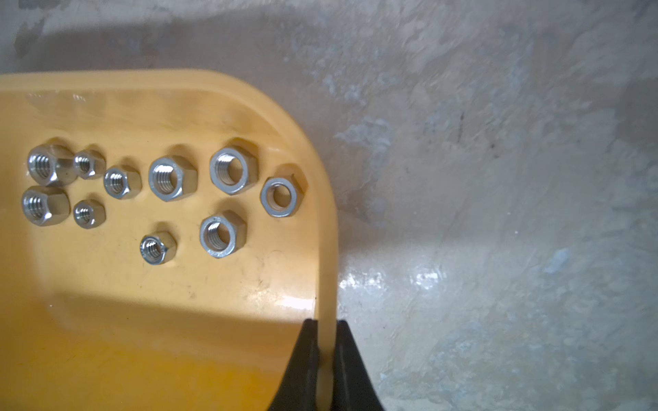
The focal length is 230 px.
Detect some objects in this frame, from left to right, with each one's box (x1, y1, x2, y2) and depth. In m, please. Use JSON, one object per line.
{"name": "silver hex nut", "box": [73, 199, 106, 229], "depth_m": 0.158}
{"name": "silver hex nut", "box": [74, 150, 106, 179], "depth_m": 0.155}
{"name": "silver hex nut", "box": [103, 165, 142, 199], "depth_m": 0.149}
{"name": "silver hex nut", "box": [140, 231, 177, 265], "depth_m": 0.151}
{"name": "silver hex nut", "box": [148, 155, 198, 202], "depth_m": 0.141}
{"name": "silver hex nut", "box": [199, 211, 247, 258], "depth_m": 0.141}
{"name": "silver hex nut", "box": [209, 146, 258, 195], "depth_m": 0.130}
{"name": "silver hex nut", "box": [260, 175, 304, 217], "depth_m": 0.137}

